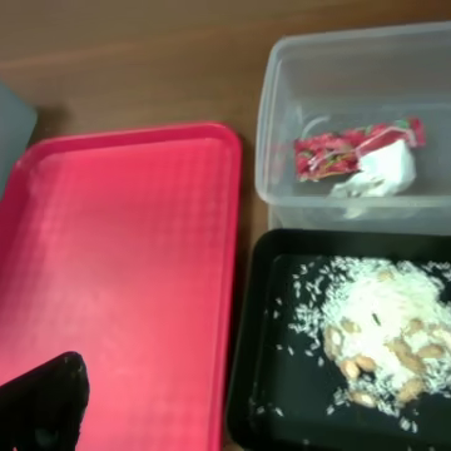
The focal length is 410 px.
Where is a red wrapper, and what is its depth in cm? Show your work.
Position in the image: (331, 152)
Endpoints: (295, 162), (424, 134)
Size in the image = sqrt((424 - 295)^2 + (162 - 134)^2) = 132 px
True size ≈ 13.4 cm
Distance from the camera = focal length * true size / size in the image = 410 * 13.4 / 132 = 41.6 cm
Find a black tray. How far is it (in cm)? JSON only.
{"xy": [278, 380], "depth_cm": 35.4}
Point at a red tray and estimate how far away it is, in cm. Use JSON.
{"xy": [103, 277], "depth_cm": 42.9}
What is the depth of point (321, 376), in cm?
34.9
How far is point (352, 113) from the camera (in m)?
0.461
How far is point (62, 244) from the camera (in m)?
0.455
